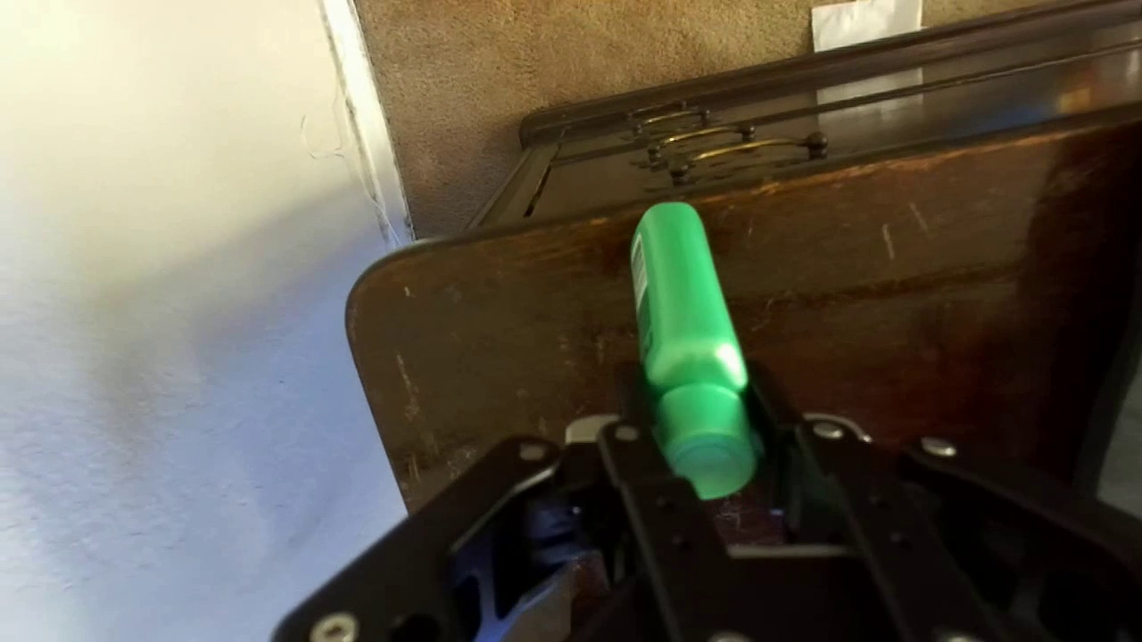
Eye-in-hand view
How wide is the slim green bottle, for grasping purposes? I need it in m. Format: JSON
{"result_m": 0.024}
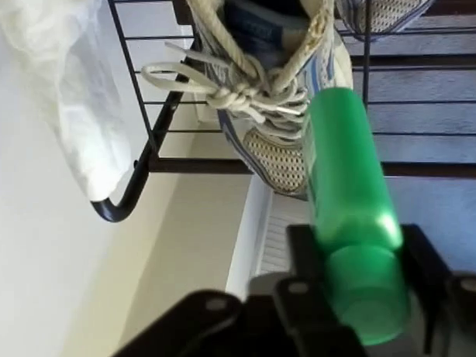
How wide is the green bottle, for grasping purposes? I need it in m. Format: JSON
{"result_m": 0.023}
